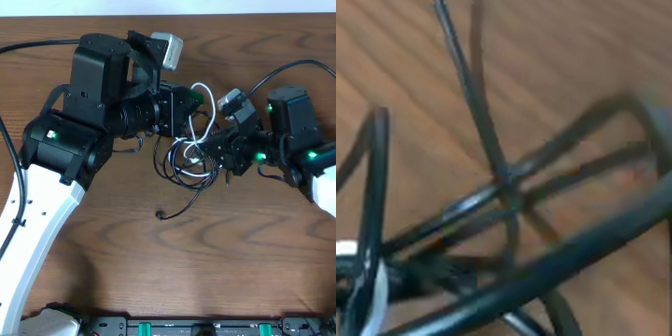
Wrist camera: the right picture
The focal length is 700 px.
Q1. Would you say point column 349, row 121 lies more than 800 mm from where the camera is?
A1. no

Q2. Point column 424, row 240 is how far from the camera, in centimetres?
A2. Point column 424, row 240 sits about 27.8 cm away.

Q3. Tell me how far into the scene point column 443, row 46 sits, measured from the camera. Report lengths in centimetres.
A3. Looks like 32.2 cm.

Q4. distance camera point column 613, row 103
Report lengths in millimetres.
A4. Close to 290 mm.

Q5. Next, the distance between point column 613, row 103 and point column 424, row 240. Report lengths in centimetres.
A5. It comes to 8.8 cm.

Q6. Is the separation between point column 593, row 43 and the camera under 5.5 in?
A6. no

